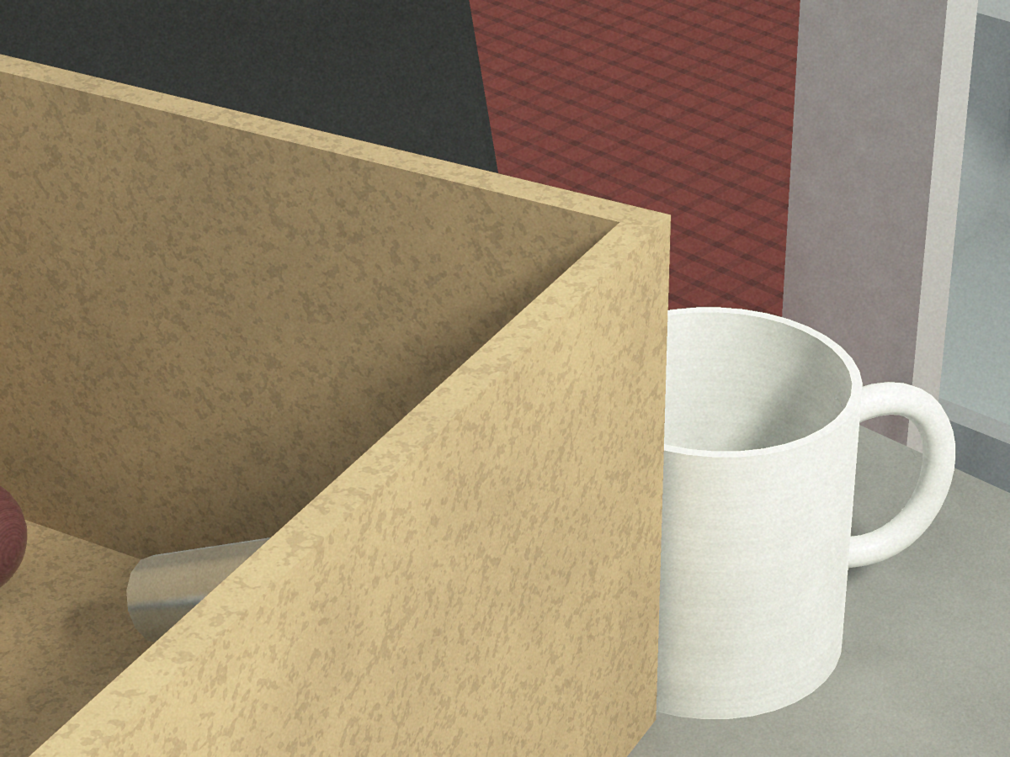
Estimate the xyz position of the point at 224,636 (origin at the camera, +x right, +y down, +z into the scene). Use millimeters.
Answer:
(-56, 52, 480)

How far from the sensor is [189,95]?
165.9 centimetres

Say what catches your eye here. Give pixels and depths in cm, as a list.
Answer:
- mug [768, 507]: 68.3 cm

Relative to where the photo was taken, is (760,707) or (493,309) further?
(760,707)

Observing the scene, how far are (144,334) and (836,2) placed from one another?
2.475 ft

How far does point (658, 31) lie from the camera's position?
2.910 meters

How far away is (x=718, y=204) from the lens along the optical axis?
99.03 inches

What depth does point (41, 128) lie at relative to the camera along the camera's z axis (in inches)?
28.26

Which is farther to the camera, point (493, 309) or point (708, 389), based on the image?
point (708, 389)

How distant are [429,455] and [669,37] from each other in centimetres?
240.2

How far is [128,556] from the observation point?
0.789 meters

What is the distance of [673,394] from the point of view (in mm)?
756

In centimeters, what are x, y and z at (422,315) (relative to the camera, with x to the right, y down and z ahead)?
(-2.3, -1.8, 67.7)

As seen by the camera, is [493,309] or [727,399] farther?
[727,399]

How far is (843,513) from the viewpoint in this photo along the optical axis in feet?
2.323

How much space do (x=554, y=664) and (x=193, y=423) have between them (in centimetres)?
16.6

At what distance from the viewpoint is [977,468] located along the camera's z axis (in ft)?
6.366

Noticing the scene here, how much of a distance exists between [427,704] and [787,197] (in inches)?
78.70
